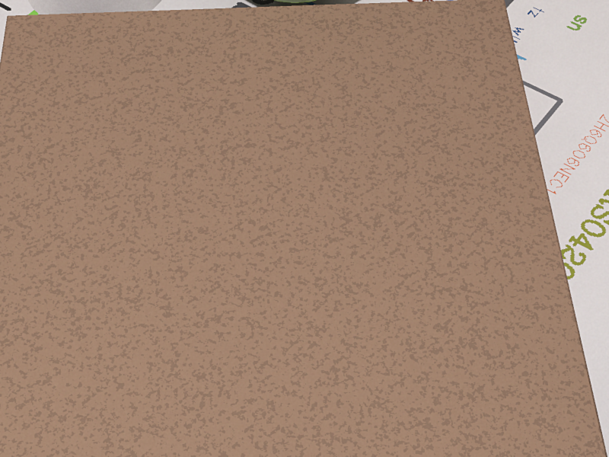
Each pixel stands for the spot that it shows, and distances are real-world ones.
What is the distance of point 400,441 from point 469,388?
1.22 inches

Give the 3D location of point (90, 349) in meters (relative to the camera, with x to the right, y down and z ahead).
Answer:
(-0.073, 0.042, 0.424)

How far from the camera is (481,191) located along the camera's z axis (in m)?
0.47

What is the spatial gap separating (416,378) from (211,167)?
120mm

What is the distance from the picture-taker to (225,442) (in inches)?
15.82

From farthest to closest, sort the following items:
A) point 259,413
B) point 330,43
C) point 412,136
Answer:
1. point 330,43
2. point 412,136
3. point 259,413

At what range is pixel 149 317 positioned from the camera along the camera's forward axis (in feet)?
1.42

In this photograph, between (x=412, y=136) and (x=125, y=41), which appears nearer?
(x=412, y=136)

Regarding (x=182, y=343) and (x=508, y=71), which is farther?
(x=508, y=71)

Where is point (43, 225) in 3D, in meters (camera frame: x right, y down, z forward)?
(-0.097, -0.001, 0.459)

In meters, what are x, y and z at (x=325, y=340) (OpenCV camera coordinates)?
(0.007, 0.038, 0.427)

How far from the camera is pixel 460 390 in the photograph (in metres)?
0.41

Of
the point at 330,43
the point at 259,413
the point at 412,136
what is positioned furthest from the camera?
the point at 330,43

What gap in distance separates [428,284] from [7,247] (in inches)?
6.03

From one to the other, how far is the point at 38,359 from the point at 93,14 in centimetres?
17.5

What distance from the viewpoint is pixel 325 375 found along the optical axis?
41.8 centimetres

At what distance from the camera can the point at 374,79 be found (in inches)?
19.92

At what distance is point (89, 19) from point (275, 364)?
192 mm

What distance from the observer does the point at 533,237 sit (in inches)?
17.90

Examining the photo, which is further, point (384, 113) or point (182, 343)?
point (384, 113)

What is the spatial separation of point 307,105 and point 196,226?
0.245 ft

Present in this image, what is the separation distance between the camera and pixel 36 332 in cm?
42.9

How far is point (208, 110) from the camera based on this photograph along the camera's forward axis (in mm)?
495
